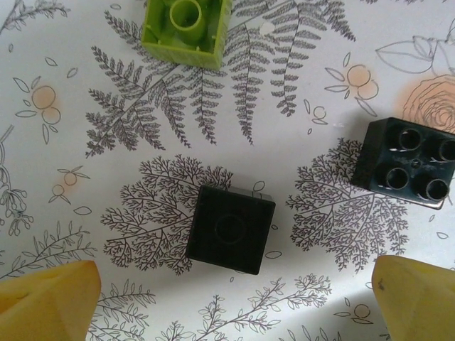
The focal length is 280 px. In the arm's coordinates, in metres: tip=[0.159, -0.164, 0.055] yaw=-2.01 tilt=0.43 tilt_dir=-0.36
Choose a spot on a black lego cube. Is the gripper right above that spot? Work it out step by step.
Black lego cube: at (232, 218)
Going straight down, the gripper lands at: (236, 251)
Gap right in the image ≈ -0.001 m
Gap up in the image ≈ 0.014 m
Image right, in the arm's axes = (cos(yaw), sin(yaw)) = (cos(-2.01), sin(-2.01)) = (-0.425, -0.905)
Image up, in the arm's axes = (-sin(yaw), cos(yaw)) = (0.905, -0.425)
Move = gap right · image right + gap up · image up = -0.001 · (-0.425, -0.905) + 0.014 · (0.905, -0.425) = (0.013, -0.005) m
Target = tip + move = (0.159, -0.164) + (0.013, -0.005) = (0.172, -0.169) m
Length of the move = √(0.013² + (-0.005)²) = 0.014 m
Lined up (within 0.02 m)? 0.014 < 0.02, so yes
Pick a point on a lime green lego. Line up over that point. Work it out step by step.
Lime green lego: at (185, 31)
Going straight down, the gripper lands at: (236, 251)
Gap right in the image ≈ -0.019 m
Gap up in the image ≈ 0.092 m
Image right, in the arm's axes = (cos(yaw), sin(yaw)) = (cos(-2.01), sin(-2.01)) = (-0.425, -0.905)
Image up, in the arm's axes = (-sin(yaw), cos(yaw)) = (0.905, -0.425)
Move = gap right · image right + gap up · image up = -0.019 · (-0.425, -0.905) + 0.092 · (0.905, -0.425) = (0.091, -0.022) m
Target = tip + move = (0.159, -0.164) + (0.091, -0.022) = (0.250, -0.186) m
Length of the move = √(0.091² + (-0.022)²) = 0.094 m
Lined up already (within 0.02 m)? 0.094 ≥ 0.02, so no
